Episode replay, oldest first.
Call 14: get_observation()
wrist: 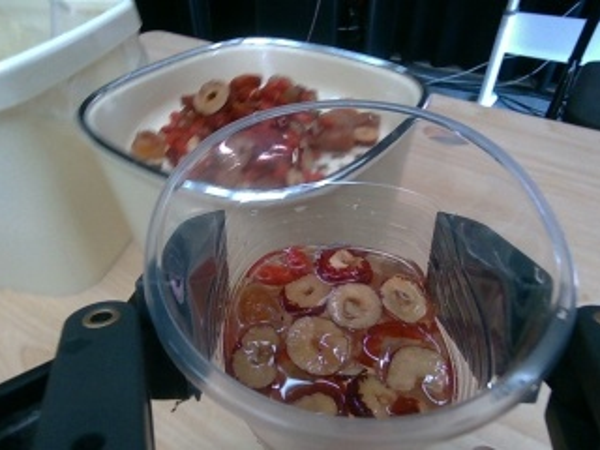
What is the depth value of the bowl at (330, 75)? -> ~23.6 cm
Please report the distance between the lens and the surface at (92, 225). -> ~25.1 cm
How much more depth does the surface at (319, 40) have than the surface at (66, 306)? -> ~130.4 cm
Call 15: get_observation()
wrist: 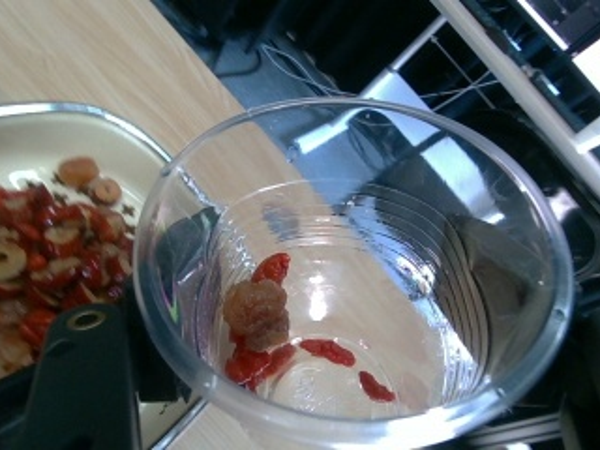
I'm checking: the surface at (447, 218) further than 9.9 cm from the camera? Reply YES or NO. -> YES
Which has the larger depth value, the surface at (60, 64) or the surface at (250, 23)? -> The surface at (250, 23)
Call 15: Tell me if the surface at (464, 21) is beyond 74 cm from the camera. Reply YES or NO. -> YES
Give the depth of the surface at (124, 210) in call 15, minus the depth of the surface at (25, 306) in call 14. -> -5.6 cm
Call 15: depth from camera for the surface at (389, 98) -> ~174.3 cm
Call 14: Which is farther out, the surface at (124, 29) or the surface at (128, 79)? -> The surface at (124, 29)
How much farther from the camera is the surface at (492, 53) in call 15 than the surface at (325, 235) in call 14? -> 110.0 cm
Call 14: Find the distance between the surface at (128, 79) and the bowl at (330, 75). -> ~11.1 cm
